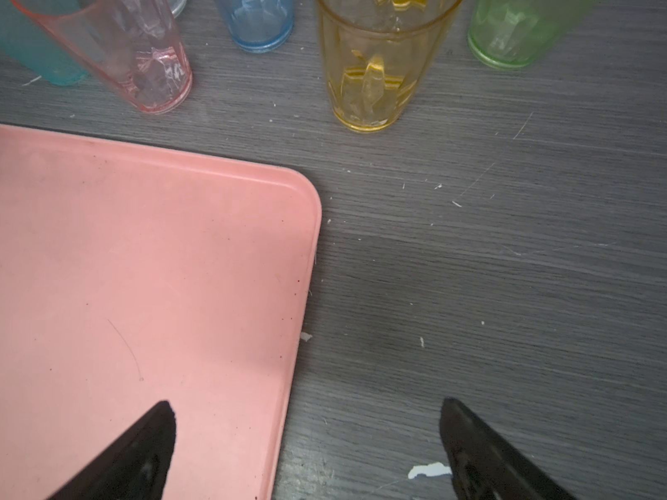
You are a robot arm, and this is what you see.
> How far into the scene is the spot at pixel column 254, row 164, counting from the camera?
212mm
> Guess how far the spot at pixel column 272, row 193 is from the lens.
214mm
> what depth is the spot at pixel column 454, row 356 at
190mm
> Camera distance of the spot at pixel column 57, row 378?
183mm
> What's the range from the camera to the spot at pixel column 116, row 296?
196mm
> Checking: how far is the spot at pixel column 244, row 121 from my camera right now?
230mm
